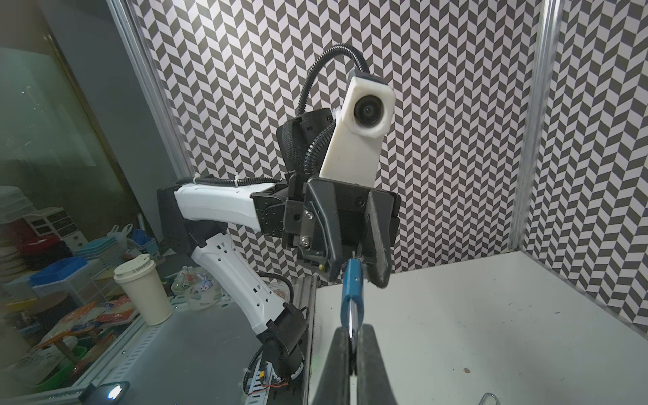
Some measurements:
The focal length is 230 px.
Depth-wise, pixel (611,88) exceeds pixel (388,104) by 326 millimetres.
How much farther pixel (417,320) is than pixel (307,188) from the camera: 397 millimetres.
For pixel (166,234) versus pixel (400,348), closer to the camera is pixel (166,234).
Seen from the camera, pixel (492,184) lies at a depth of 731 millimetres.
The direct distance between pixel (166,234) and pixel (400,348) works out to 520 millimetres.
